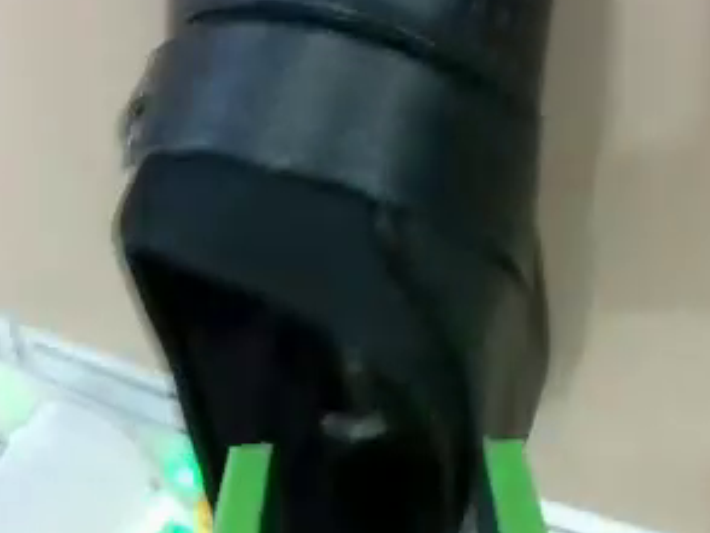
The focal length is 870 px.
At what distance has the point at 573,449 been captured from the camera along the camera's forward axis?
0.825 ft

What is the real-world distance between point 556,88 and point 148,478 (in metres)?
0.464

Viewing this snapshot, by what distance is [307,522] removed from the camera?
172 mm

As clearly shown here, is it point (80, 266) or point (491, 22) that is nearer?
point (491, 22)

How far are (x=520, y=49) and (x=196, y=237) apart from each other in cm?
6.3

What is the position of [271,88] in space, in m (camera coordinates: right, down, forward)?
(-0.013, -0.028, 0.136)

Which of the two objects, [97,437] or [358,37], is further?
[97,437]

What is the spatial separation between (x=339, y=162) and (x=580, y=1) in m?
0.083

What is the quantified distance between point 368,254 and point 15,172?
212 mm

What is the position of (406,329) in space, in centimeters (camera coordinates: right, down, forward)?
(0.8, 1.0, 13.7)

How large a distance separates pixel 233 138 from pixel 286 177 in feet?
0.036

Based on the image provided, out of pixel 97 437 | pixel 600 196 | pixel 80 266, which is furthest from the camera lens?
pixel 97 437

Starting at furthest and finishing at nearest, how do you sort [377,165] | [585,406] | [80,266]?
[80,266], [585,406], [377,165]

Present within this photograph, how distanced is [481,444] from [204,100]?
0.245 feet

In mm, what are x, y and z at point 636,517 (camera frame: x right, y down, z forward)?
(86, 78, 254)

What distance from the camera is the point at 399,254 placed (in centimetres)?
13.5

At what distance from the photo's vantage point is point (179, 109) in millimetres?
143

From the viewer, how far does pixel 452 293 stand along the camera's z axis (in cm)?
14.0

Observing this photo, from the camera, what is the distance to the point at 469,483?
0.501 ft

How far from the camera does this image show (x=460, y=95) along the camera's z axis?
0.458 ft

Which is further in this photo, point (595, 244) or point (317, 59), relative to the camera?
point (595, 244)

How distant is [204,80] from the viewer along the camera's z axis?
0.462 feet

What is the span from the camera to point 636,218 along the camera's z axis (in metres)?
0.205
